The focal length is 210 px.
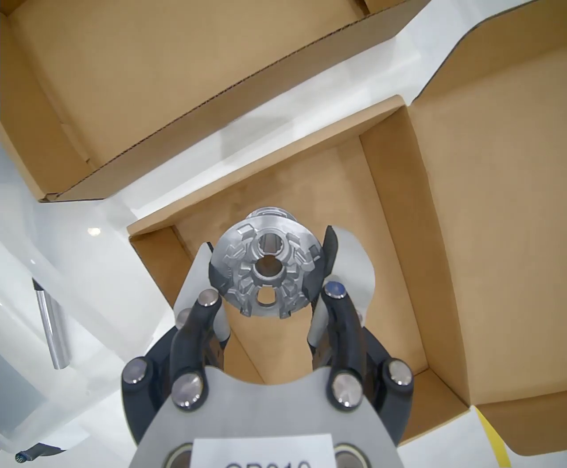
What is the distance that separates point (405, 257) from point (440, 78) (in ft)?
0.523

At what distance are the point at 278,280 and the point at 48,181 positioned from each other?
17.6 cm

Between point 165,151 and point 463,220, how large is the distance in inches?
9.38

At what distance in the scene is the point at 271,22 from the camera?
0.181 m

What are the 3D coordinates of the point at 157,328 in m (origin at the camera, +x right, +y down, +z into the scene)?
(-0.141, 0.112, 0.243)

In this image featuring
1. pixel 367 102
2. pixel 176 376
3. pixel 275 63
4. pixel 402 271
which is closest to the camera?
pixel 176 376

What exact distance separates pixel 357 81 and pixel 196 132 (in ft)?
0.507

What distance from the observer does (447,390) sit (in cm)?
24.2

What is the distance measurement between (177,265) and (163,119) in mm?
137

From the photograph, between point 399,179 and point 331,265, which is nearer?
point 331,265

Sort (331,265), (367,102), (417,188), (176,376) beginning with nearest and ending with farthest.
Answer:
(176,376) → (331,265) → (417,188) → (367,102)

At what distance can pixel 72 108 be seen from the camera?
0.608ft

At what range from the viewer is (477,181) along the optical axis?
13.6cm

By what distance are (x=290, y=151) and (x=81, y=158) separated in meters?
0.188

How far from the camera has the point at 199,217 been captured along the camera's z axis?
0.212 meters

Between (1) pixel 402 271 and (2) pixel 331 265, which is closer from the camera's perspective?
(2) pixel 331 265

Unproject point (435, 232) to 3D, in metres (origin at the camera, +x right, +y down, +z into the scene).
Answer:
(0.123, 0.001, 0.163)

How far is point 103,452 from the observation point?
10.75 inches

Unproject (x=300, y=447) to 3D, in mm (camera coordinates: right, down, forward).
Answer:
(5, 50, 47)

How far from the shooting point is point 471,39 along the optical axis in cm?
9.8

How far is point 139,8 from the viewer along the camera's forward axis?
17.2 cm

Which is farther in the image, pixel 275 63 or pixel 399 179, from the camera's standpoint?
pixel 399 179

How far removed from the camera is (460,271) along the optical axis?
0.543 ft
